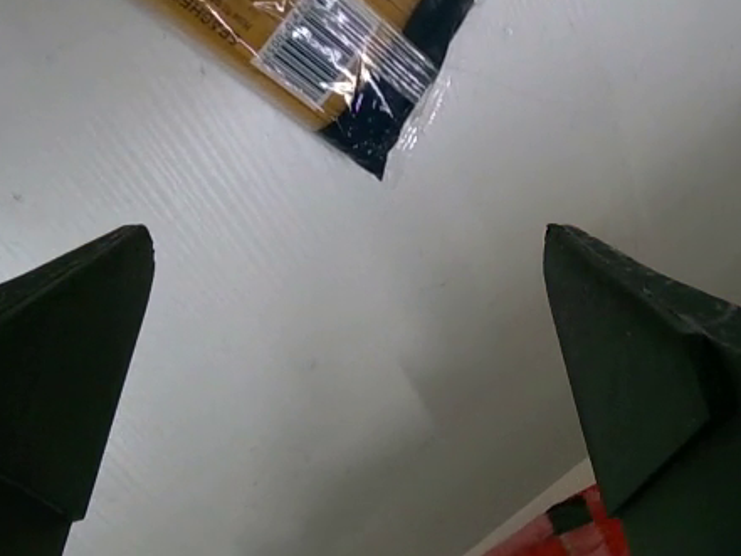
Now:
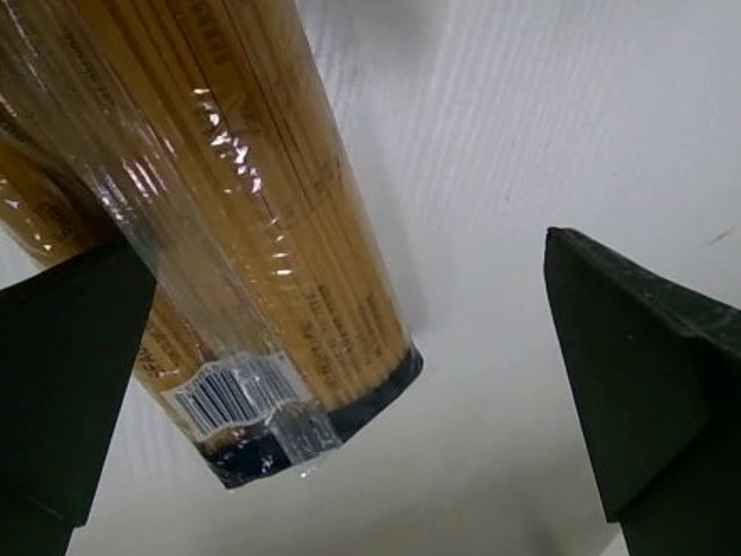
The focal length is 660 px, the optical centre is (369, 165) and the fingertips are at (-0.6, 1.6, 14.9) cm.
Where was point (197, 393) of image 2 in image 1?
[282, 55]
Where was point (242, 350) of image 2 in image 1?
out of view
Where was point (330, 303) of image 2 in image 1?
out of view
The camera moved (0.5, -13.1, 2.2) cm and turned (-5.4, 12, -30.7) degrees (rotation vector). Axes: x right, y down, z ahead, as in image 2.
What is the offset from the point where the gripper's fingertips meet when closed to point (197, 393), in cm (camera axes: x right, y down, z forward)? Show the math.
In image 1: (282, 55)
Lens distortion: small
Corrected for the turn = (282, 55) rotated by (5.4, -12, 30.7) degrees = (230, -82)
Parallax in y = -82 - 393 = -475 px
Pixels from centre = -82 - 165 = -247 px
Depth = (focal length * move down - pixels from centre * move ahead) / parallax = (660 * (-13.1) - (-247) * 2.2) / (-475) = (-8646 - (-543.4)) / (-475) = -8102.6 / (-475) = 17.1 cm
Right of the camera = (x - centre x) * depth / focal length = (197 - 369) * 17.1 / 660 = -4.5 cm
Down from the camera = (y - centre y) * depth / focal length = (393 - 165) * 17.1 / 660 = 5.9 cm
Offset = (right, down, depth) - fingertips = (-4.5, 5.9, 17.1) - (-0.6, 1.6, 14.9) = (-3.9, 4.3, 2.2) cm
Would closing now pinch that exact spot? no
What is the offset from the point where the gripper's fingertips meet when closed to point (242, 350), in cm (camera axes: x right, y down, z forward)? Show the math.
In image 1: out of view, so can't triangulate
Estimated depth ≈ 16.8 cm
Right of the camera = (x - centre x) * depth / focal length = (242 - 369) * 16.8 / 660 = -3.2 cm
Down from the camera = (y - centre y) * depth / focal length = (350 - 165) * 16.8 / 660 = 4.7 cm
Offset = (right, down, depth) - fingertips = (-3.2, 4.7, 16.8) - (-0.6, 1.6, 14.9) = (-2.6, 3.1, 1.9) cm
Would closing now pinch that exact spot? no
